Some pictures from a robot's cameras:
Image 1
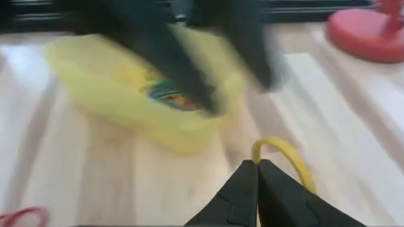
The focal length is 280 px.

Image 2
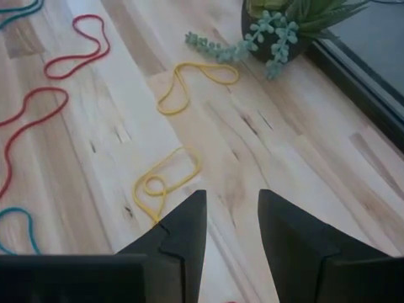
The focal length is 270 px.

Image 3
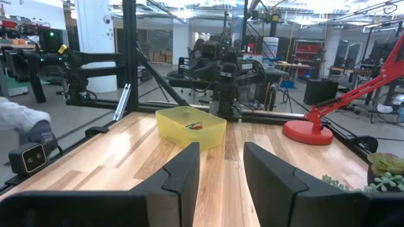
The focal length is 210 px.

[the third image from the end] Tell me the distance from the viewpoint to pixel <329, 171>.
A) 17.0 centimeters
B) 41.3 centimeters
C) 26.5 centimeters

C

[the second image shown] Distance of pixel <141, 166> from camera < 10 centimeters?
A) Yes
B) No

B

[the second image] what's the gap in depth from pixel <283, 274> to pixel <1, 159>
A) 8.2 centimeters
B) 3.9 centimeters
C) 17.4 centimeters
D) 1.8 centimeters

C

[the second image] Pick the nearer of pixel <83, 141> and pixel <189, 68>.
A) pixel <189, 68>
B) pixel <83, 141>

B

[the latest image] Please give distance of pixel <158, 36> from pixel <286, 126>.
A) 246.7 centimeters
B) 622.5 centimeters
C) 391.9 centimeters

C

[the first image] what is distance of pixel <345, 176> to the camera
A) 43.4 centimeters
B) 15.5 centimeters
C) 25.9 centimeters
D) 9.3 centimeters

C

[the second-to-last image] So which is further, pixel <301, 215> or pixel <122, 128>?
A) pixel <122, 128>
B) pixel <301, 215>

A

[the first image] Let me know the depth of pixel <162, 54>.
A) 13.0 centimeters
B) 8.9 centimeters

B

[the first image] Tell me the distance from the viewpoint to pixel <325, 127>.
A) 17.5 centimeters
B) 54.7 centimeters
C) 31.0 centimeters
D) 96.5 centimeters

C

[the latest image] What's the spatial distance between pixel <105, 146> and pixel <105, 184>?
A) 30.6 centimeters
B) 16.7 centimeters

B

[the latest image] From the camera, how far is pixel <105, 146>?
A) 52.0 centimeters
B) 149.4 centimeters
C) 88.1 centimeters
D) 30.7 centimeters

A

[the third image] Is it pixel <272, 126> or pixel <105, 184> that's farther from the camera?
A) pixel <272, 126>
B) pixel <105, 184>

A

